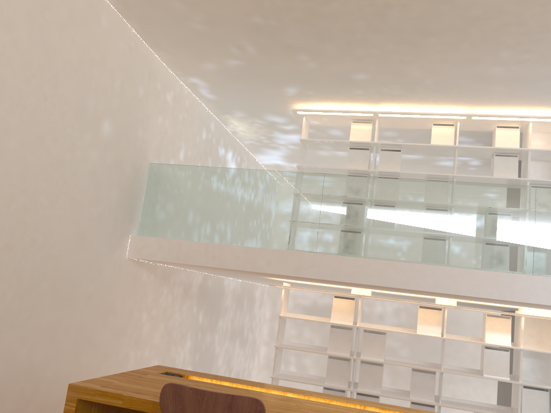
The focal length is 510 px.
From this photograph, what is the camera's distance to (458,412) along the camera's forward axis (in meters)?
8.78

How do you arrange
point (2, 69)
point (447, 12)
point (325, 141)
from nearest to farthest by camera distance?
1. point (2, 69)
2. point (447, 12)
3. point (325, 141)

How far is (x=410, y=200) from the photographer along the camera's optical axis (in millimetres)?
4527

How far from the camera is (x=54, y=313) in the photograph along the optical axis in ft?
13.2

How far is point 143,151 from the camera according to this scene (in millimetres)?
5140

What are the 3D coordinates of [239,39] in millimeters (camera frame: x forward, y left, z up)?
(4726, 330, 1548)

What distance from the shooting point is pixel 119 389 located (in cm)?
202

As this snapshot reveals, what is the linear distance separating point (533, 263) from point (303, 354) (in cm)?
613

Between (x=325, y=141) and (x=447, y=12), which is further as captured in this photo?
(x=325, y=141)

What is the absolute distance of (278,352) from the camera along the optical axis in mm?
5768

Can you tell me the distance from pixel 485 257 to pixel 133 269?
3308 mm

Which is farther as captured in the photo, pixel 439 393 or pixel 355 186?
pixel 439 393

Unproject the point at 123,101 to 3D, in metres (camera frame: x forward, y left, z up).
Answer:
(4.73, 1.40, 0.97)

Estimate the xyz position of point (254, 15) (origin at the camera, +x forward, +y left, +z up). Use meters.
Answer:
(4.34, 0.18, 1.62)

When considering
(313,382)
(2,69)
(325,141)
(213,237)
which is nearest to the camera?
(2,69)

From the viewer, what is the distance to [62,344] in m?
4.15

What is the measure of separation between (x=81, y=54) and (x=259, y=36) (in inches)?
60.5

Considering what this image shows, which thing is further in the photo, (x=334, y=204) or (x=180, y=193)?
(x=180, y=193)

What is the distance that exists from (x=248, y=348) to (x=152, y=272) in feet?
13.6

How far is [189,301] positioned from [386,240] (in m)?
3.02

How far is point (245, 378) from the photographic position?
9.08 meters

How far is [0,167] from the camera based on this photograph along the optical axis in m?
3.40

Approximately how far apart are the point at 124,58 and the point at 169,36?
49 centimetres
